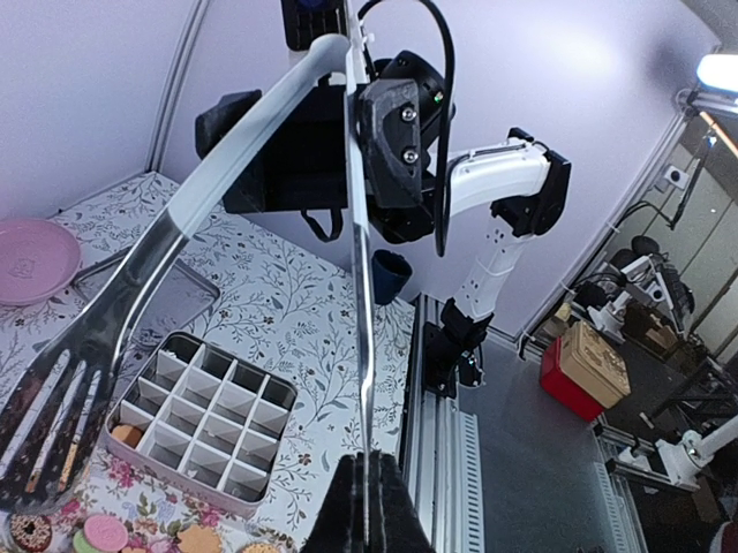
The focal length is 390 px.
Pixel 488,229 is at a depth of 55.8 cm.
Out of pixel 683,360 and pixel 592,57, closest to the camera is pixel 592,57.
The Euclidean distance from pixel 683,360 to pixel 592,57 measures 496.8 cm.
The distance from the camera to pixel 684,274 exceeds that to pixel 204,445 by 303.4 cm.
Measured from the camera, pixel 535,244 is 83.6 cm away.
